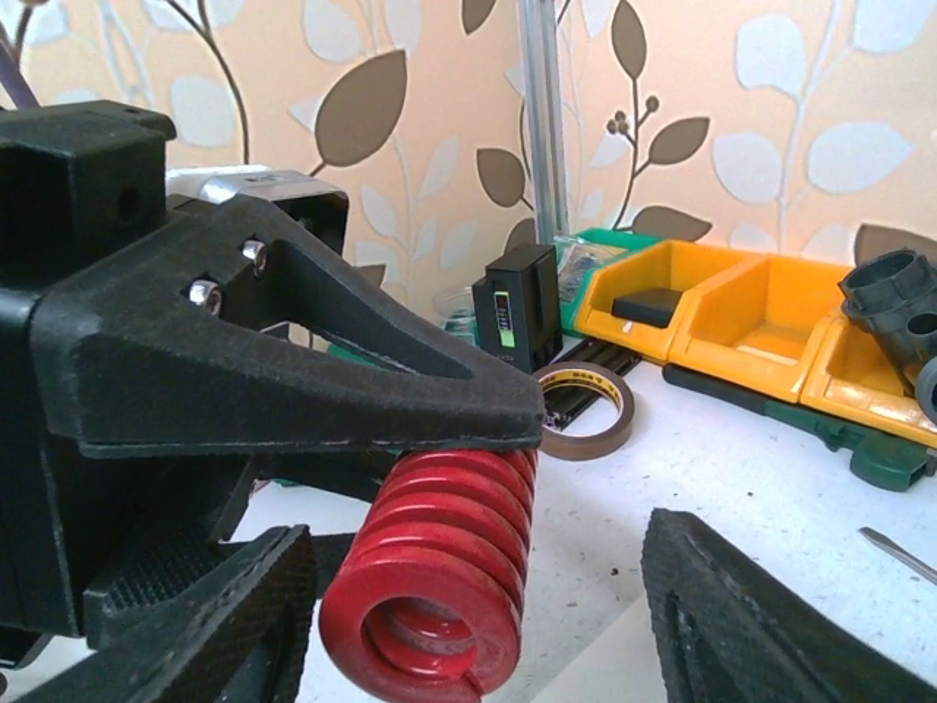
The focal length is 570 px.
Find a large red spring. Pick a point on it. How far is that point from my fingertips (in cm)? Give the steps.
Where the fingertips would meet: pixel (469, 545), depth ≈ 9.6 cm
Large red spring: pixel (420, 611), depth ≈ 8.7 cm
Forward = object depth − fingertip depth = 8.7 − 9.6 = -0.9 cm
Right of the fingertips ≈ -0.8 cm
Down from the fingertips ≈ 0.7 cm
Straight-line distance = √(forward² + right² + down²) = √((-0.9)² + (-0.8)² + 0.7²) = 1.4 cm
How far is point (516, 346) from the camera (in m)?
0.57
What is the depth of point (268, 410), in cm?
8.5
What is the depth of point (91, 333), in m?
0.07
